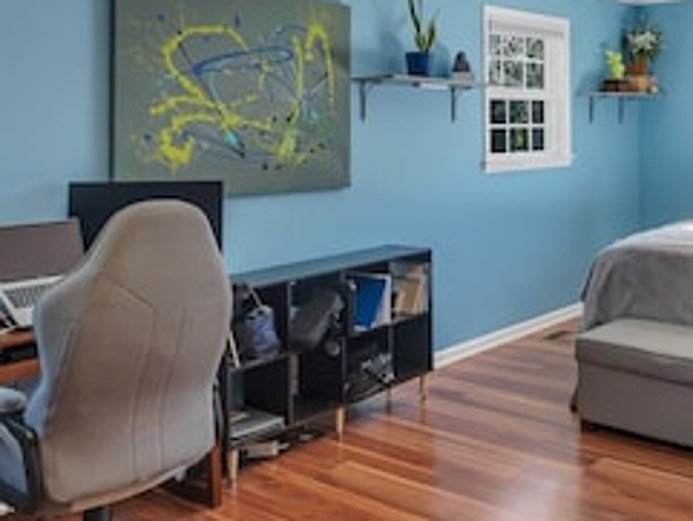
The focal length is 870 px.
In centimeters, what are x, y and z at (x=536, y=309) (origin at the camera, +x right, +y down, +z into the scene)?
(125, 32, 560)

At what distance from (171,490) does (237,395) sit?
54 cm

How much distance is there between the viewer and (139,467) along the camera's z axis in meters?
2.59

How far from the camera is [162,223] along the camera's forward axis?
241cm

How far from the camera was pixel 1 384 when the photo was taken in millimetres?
2906

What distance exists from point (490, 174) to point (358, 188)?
1095 mm

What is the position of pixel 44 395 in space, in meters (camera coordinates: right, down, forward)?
(-0.73, 0.33, 2.45)

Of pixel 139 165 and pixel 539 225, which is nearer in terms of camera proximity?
pixel 139 165

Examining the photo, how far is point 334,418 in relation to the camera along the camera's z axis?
406cm

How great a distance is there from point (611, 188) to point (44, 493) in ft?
15.3

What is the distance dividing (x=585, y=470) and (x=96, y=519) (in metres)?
1.73

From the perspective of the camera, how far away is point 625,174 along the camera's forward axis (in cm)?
628

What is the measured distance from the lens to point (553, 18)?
216 inches

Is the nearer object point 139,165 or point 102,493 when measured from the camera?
point 102,493

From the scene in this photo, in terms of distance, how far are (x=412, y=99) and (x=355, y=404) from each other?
161 cm

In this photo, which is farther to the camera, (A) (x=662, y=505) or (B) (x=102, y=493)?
(A) (x=662, y=505)

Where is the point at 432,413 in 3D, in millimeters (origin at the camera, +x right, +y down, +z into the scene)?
(428, 705, 4191)

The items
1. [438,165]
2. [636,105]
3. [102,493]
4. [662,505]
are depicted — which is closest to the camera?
[102,493]

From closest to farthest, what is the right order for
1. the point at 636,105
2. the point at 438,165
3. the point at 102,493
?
the point at 102,493, the point at 438,165, the point at 636,105

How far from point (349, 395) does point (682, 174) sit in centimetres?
347

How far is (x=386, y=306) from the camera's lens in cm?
408

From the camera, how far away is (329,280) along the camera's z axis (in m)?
3.98

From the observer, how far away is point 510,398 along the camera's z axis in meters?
4.32
